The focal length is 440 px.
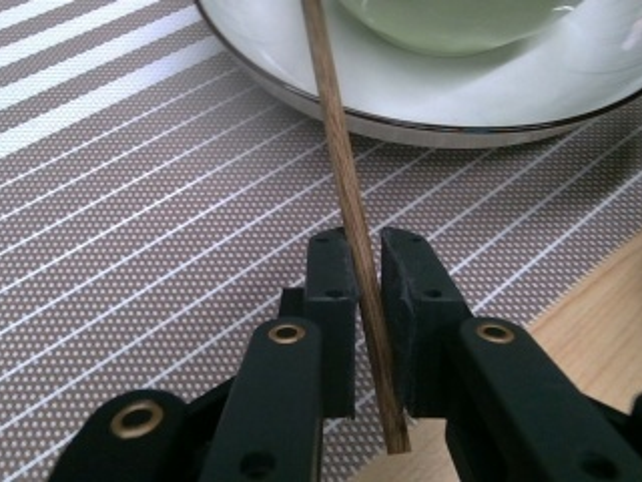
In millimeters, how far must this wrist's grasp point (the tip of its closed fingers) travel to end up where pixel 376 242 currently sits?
30

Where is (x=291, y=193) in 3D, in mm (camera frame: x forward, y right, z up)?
(147, -10, 16)

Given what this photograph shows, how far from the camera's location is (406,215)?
0.470 feet

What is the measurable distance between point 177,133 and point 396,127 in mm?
83

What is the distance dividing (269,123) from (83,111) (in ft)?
0.234

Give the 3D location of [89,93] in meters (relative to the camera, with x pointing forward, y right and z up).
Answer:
(0.168, -0.090, 0.057)

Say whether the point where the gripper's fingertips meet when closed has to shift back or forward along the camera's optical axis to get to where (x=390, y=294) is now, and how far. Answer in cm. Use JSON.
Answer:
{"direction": "back", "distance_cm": 2.3}

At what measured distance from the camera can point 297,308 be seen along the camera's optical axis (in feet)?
0.273

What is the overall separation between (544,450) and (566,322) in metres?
0.092

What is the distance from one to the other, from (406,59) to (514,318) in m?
0.103

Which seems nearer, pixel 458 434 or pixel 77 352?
pixel 458 434

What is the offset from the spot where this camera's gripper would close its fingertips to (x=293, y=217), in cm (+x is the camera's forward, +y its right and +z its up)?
(2.9, -1.9, 1.5)

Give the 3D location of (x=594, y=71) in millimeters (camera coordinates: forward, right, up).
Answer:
(153, 97, 60)

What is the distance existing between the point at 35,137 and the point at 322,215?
0.361 ft

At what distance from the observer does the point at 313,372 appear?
0.060 metres

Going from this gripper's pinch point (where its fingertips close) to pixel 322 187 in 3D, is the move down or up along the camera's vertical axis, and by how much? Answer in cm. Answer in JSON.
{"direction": "up", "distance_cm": 2.6}

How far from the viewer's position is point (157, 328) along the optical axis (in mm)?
127

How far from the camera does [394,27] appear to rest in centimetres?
14.5

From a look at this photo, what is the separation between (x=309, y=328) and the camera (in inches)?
2.74

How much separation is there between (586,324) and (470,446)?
8.1cm

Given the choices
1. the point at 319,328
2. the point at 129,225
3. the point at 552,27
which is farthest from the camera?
the point at 552,27

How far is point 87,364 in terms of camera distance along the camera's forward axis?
0.400ft

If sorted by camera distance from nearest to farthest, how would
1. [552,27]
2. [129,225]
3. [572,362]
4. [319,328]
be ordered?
1. [319,328]
2. [572,362]
3. [129,225]
4. [552,27]

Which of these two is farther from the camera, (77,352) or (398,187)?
(398,187)

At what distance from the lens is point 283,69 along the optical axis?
15.6 cm

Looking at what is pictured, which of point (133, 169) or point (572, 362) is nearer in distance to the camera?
point (572, 362)

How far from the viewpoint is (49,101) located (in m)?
0.166
